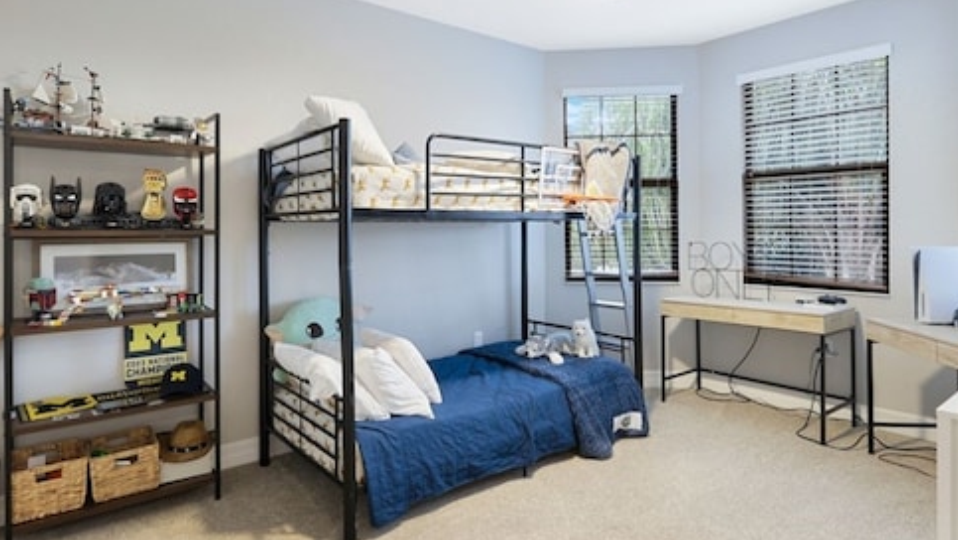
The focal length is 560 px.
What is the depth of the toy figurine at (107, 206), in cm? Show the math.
Edge pixels: (109, 181), (109, 225)
Physical size ≈ 19.5 cm
Size in pixels = 225 - 181 = 44 px
Distance from the camera = focal length * physical size / size in pixels = 560 * 19.5 / 44 = 248.2 cm
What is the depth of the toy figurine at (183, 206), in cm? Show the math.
Edge pixels: (185, 185), (185, 227)
Physical size ≈ 19.7 cm
Size in pixels = 227 - 185 = 42 px
Distance from the camera = focal length * physical size / size in pixels = 560 * 19.7 / 42 = 262.7 cm
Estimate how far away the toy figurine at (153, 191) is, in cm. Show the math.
Edge pixels: (154, 168), (152, 221)
Physical size ≈ 24.5 cm
Size in pixels = sqrt((154 - 152)^2 + (221 - 168)^2) = 53 px
Distance from the camera = focal length * physical size / size in pixels = 560 * 24.5 / 53 = 258.9 cm
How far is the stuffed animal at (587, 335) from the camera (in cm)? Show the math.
Edge pixels: (582, 318), (588, 358)
Physical size ≈ 25.4 cm
Size in pixels = sqrt((588 - 582)^2 + (358 - 318)^2) = 40 px
Distance from the camera = focal length * physical size / size in pixels = 560 * 25.4 / 40 = 355.6 cm
